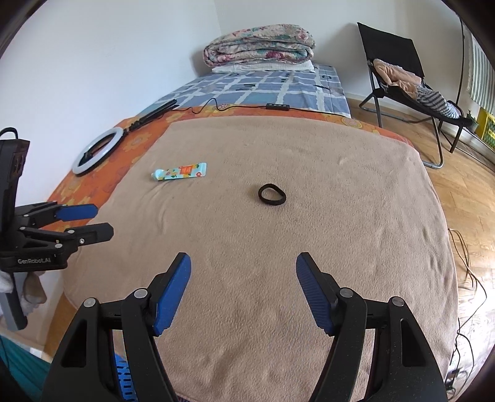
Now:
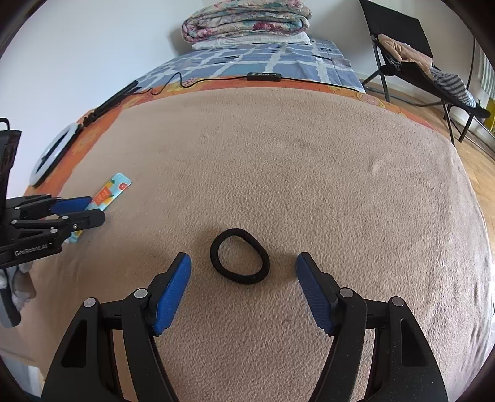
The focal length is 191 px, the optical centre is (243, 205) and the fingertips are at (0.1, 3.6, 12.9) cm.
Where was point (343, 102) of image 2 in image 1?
[329, 126]
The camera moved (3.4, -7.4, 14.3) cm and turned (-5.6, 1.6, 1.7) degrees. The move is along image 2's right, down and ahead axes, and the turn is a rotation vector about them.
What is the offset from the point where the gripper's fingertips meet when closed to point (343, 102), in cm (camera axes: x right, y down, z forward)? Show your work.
Same point in image 1: (329, 126)
Lens distortion: too large to triangulate
Depth by eye ≈ 21.0 cm
Right of the camera ≈ 13.9 cm
Down from the camera ≈ -14.3 cm
From the fingertips = (right, down, depth) − fingertips = (13.9, -14.3, 21.0) − (0.1, 3.6, 12.9) = (13.8, -17.9, 8.1) cm
If I closed now, would that point be between the fingertips? no
